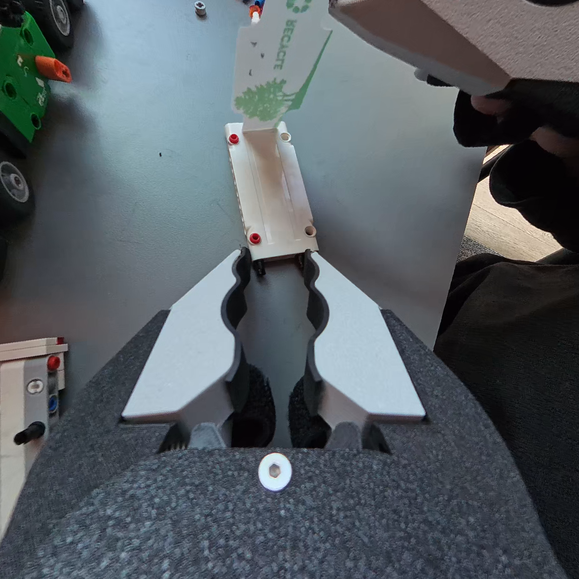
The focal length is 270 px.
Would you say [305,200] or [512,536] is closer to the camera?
[512,536]

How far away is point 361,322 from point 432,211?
0.454 ft

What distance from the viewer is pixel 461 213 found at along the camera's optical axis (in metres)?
0.193

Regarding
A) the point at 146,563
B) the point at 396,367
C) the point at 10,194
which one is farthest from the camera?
the point at 10,194

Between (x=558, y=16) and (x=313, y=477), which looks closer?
(x=313, y=477)

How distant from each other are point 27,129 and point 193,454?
0.169m

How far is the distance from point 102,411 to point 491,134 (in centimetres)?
18.1

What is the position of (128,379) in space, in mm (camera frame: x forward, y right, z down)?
(70, -42, 23)

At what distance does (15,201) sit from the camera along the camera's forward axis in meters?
0.118

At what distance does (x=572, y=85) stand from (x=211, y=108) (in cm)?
17.0

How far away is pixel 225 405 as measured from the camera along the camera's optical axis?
7.0cm

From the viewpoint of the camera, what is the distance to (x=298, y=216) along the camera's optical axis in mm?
157

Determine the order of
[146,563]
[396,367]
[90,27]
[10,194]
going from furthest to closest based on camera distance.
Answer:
1. [90,27]
2. [10,194]
3. [396,367]
4. [146,563]

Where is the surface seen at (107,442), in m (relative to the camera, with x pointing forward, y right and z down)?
(0.057, -0.039, 0.032)

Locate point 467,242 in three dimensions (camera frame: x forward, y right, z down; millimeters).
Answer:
(1121, 719, -193)

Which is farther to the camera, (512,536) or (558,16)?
(558,16)

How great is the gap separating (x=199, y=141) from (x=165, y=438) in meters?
0.164

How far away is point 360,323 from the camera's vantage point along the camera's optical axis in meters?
0.091

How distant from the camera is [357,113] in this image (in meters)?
0.194

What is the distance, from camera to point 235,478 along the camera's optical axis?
4.9 cm

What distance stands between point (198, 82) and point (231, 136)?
51 mm

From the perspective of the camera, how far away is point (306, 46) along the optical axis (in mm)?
106

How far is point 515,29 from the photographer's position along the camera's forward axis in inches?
3.32
